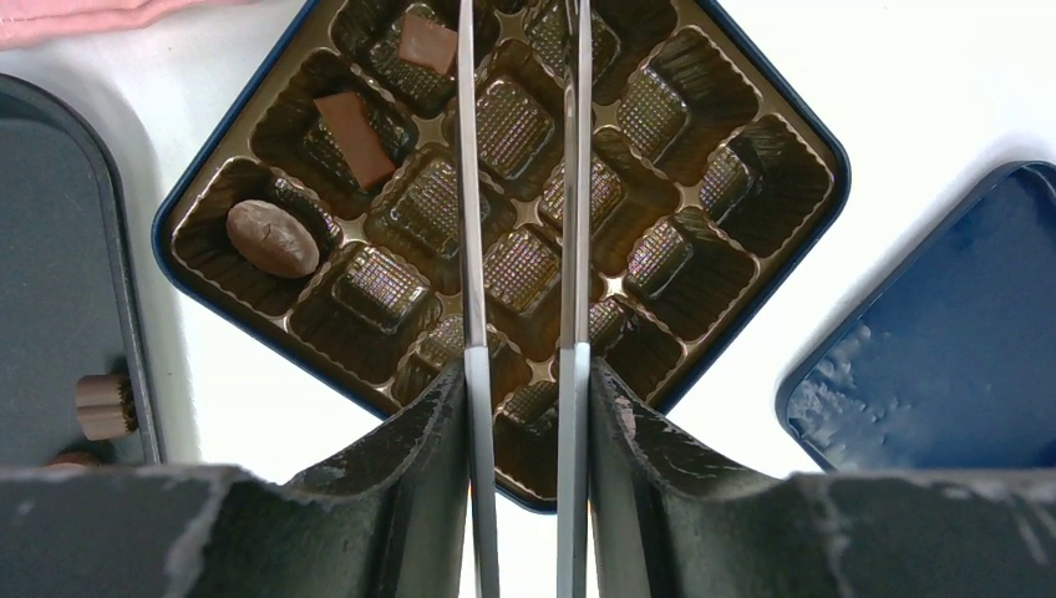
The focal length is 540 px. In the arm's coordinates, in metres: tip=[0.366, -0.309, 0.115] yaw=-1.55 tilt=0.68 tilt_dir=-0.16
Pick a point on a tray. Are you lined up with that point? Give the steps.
Tray: pixel (50, 288)
Going straight down, the gripper lands at: (504, 304)
Gap right in the picture ≈ -0.182 m
Gap up in the picture ≈ 0.011 m
Picture right, in the arm's axes = (cos(yaw), sin(yaw)) = (cos(-1.55), sin(-1.55)) = (0.021, -1.000)
Picture up, in the arm's axes = (-sin(yaw), cos(yaw)) = (1.000, 0.021)
Move = gap right * picture right + gap up * picture up = -0.182 * (0.021, -1.000) + 0.011 * (1.000, 0.021) = (0.007, 0.182) m
Goal = tip + move = (0.366, -0.309) + (0.007, 0.182) = (0.373, -0.127) m
Distance to move = sqrt(0.007^2 + 0.182^2) = 0.182 m
Lined up (within 0.02 m)? 0.182 >= 0.02, so no
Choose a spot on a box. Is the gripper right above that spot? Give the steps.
Box: pixel (773, 188)
Going straight down, the gripper lands at: (504, 304)
Gap right in the picture ≈ 0.114 m
Gap up in the picture ≈ 0.048 m
Picture right, in the arm's axes = (cos(yaw), sin(yaw)) = (cos(-1.55), sin(-1.55)) = (0.021, -1.000)
Picture up, in the arm's axes = (-sin(yaw), cos(yaw)) = (1.000, 0.021)
Move = gap right * picture right + gap up * picture up = 0.114 * (0.021, -1.000) + 0.048 * (1.000, 0.021) = (0.050, -0.113) m
Goal = tip + move = (0.366, -0.309) + (0.050, -0.113) = (0.416, -0.422) m
Distance to move = sqrt(0.050^2 + (-0.113)^2) = 0.124 m
Lined up (within 0.02 m)? 0.124 >= 0.02, so no
